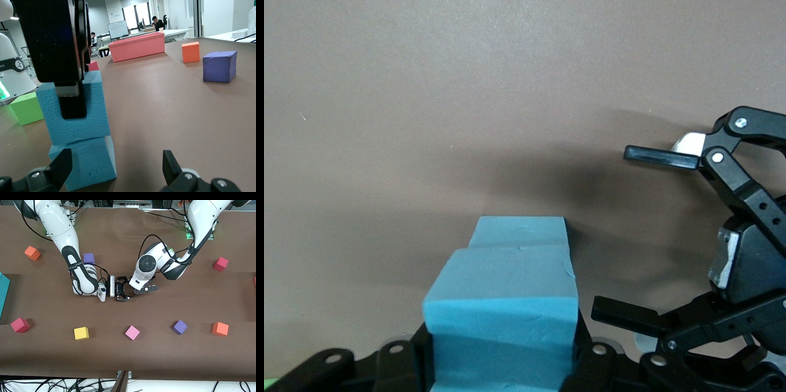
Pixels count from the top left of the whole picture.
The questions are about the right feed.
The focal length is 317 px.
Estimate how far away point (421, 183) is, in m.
0.233
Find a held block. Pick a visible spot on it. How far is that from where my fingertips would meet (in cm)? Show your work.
Where the fingertips would meet: pixel (507, 319), depth ≈ 16.4 cm
Held block: pixel (501, 327), depth ≈ 13.3 cm
Forward = object depth - fingertip depth = 13.3 - 16.4 = -3.1 cm
Right of the fingertips ≈ -0.1 cm
Down from the fingertips ≈ -0.8 cm
Straight-line distance = sqrt(forward^2 + right^2 + down^2) = sqrt((-3.1)^2 + (-0.1)^2 + (-0.8)^2) = 3.2 cm
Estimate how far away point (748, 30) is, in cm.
19.6
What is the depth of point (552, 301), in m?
0.129
